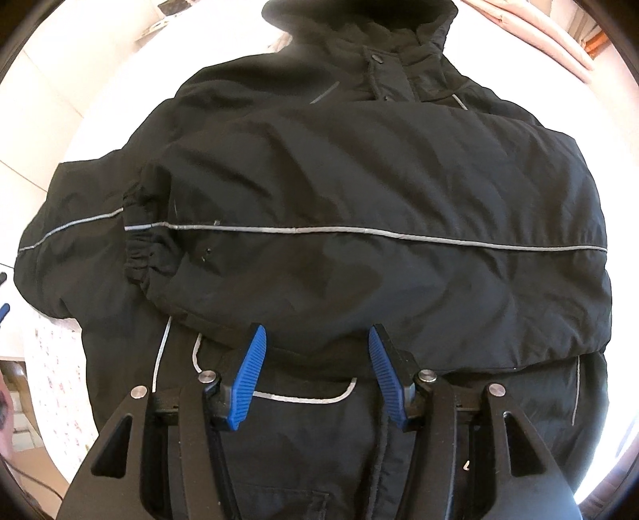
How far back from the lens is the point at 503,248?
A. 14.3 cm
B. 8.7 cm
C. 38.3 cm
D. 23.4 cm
A
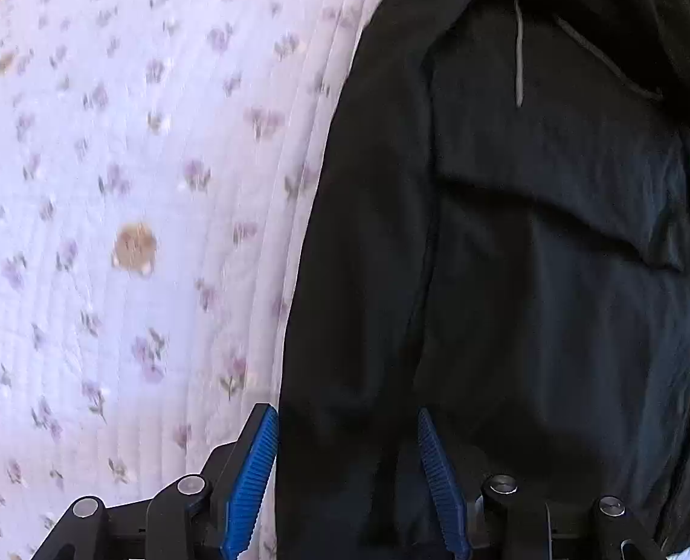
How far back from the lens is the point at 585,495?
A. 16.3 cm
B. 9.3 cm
A
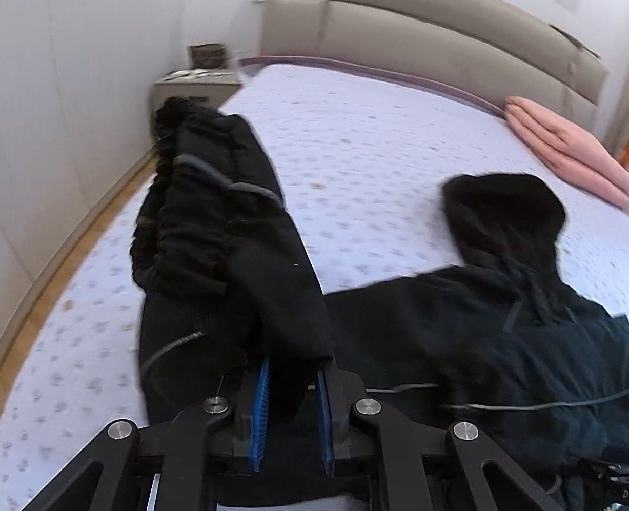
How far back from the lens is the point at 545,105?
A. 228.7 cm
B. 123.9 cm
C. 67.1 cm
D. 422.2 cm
B
